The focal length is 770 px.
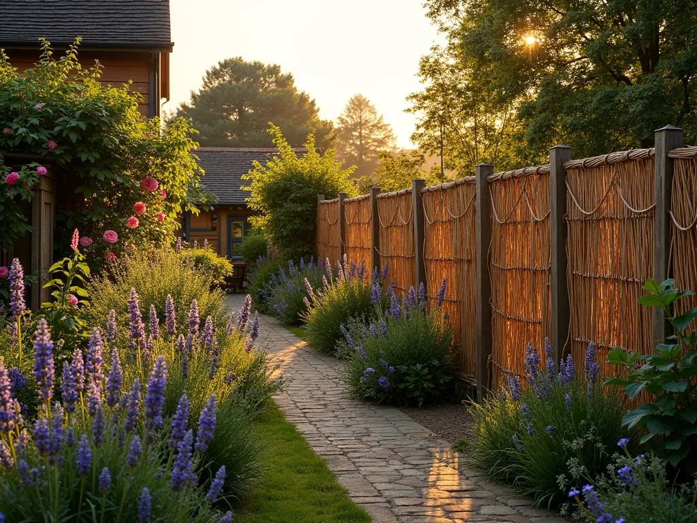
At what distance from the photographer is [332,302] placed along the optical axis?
1044 centimetres

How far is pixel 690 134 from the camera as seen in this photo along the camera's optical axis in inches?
750

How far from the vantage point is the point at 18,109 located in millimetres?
9055

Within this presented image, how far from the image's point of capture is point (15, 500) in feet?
9.33

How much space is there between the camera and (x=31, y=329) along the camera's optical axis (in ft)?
18.6

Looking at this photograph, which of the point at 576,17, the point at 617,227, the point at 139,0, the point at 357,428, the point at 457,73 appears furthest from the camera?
the point at 457,73

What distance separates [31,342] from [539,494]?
367 cm

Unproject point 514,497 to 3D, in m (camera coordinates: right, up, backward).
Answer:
(1.00, -1.41, -4.63)

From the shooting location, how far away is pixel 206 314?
8.88 m

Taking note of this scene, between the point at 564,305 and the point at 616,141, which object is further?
the point at 616,141

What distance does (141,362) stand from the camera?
14.9ft

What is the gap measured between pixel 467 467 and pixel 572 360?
1052 mm

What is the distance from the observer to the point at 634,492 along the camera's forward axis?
341 cm

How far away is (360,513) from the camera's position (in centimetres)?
427

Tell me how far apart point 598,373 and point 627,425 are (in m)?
0.47

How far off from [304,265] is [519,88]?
42.5 ft

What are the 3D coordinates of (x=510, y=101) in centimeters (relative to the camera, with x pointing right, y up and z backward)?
(553, 548, -2639)

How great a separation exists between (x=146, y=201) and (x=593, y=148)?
14.9 metres

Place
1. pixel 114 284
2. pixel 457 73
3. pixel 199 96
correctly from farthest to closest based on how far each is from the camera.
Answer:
pixel 199 96 → pixel 457 73 → pixel 114 284

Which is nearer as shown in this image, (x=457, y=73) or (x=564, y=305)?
(x=564, y=305)

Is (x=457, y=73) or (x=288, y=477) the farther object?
(x=457, y=73)

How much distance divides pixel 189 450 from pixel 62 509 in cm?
55

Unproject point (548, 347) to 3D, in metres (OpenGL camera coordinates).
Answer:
(1.34, -0.58, -5.16)
